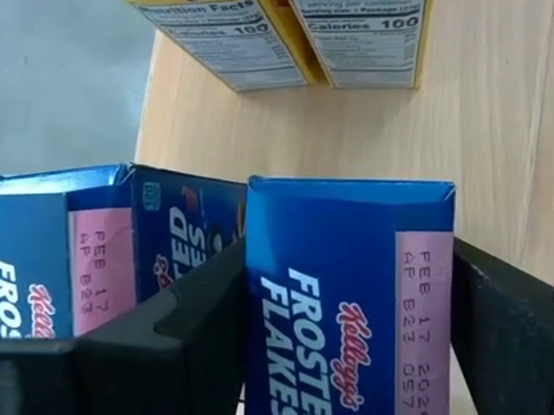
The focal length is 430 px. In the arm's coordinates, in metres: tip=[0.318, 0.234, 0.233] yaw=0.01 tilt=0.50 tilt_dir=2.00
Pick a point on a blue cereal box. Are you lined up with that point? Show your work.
Blue cereal box: pixel (351, 237)
Spot straight below the gripper: (353, 254)
Gap right in the picture ≈ 0.004 m
Gap up in the picture ≈ 0.005 m
Picture right, in the arm's axes = (cos(yaw), sin(yaw)) = (cos(0.01), sin(0.01)) = (1.000, 0.010)
Picture up, in the arm's axes = (-sin(yaw), cos(yaw)) = (-0.010, 1.000)
Move = gap right * picture right + gap up * picture up = 0.004 * (1.000, 0.010) + 0.005 * (-0.010, 1.000) = (0.004, 0.005) m
Goal = tip + move = (0.318, 0.234) + (0.004, 0.005) = (0.322, 0.239) m
Length of the move = sqrt(0.004^2 + 0.005^2) = 0.006 m
Lined up (within 0.02 m)? 0.006 < 0.02, so yes
